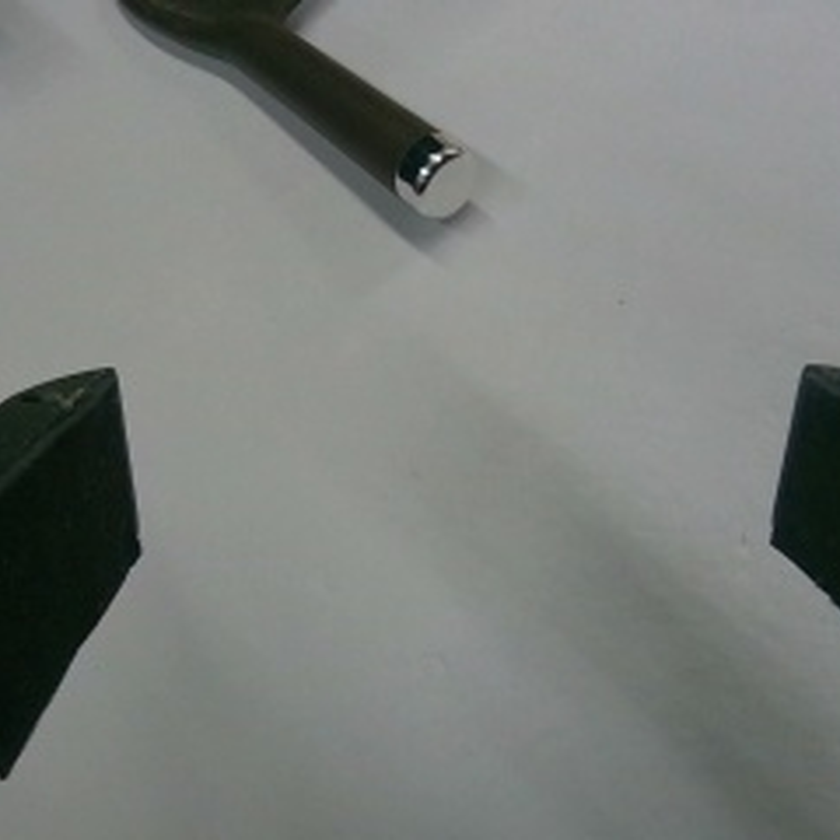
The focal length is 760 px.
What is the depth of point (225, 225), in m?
0.215
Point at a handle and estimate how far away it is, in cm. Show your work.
Position in the image: (421, 166)
Endpoints: (330, 141), (370, 88)
Size in the image = √((370 − 330)² + (141 − 88)²) = 66 px
True size ≈ 1.7 cm
Depth = focal length × true size ÷ size in the image = 760 × 1.7 ÷ 66 = 19.6 cm
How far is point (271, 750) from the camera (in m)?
0.146
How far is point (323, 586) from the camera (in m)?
0.159
